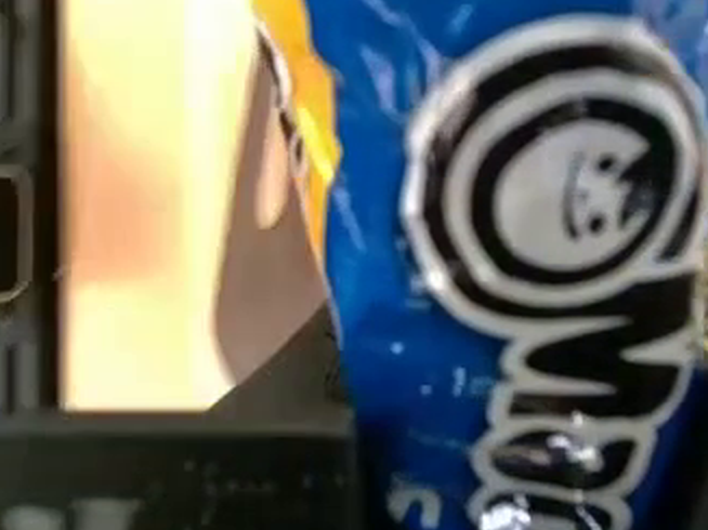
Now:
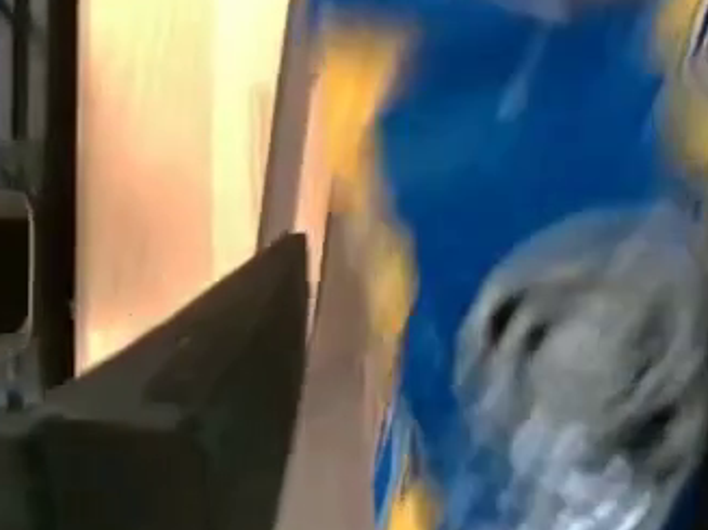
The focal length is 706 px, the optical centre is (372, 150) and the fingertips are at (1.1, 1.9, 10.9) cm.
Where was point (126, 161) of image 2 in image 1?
[107, 141]
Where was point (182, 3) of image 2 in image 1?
[158, 6]
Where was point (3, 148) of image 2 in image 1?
out of view
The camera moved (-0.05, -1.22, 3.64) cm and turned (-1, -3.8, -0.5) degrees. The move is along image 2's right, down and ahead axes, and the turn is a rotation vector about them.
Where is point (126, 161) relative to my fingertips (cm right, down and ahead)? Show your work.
Same point in image 1: (107, 141)
Lens distortion: small
Corrected for the turn = (107, 141) rotated by (1, 3.8, 0.5) degrees = (159, 127)
Disparity in y = 127 − 161 = -34 px
Pixels from centre = 127 − 150 = -23 px
Depth = (focal length × move down − pixels from centre × move ahead) ÷ disparity = (706 × (-1.22) − (-23) × 3.64) ÷ (-34) = (-861.32 − (-83.72)) ÷ (-34) = -777.6 ÷ (-34) = 22.9 cm
Right of the camera = (x − centre x) × depth ÷ focal length = (126 − 372) × 22.9 ÷ 706 = -8.0 cm
Down from the camera = (y − centre y) × depth ÷ focal length = (161 − 150) × 22.9 ÷ 706 = 0.4 cm
From the fingertips = (right, down, depth) − fingertips = (-8.0, 0.4, 22.9) − (1.1, 1.9, 10.9) = (-9.1, -1.5, 12.0) cm
Between the fingers? no
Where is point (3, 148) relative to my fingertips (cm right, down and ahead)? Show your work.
Same point in image 1: out of view, so can't triangulate
Depth by eye ≈ 22.1 cm
Right of the camera ≈ -11.7 cm
Down from the camera ≈ -0.1 cm
From the fingertips = (right, down, depth) − fingertips = (-11.7, -0.1, 22.1) − (1.1, 1.9, 10.9) = (-12.8, -2.0, 11.2) cm
Between the fingers? no
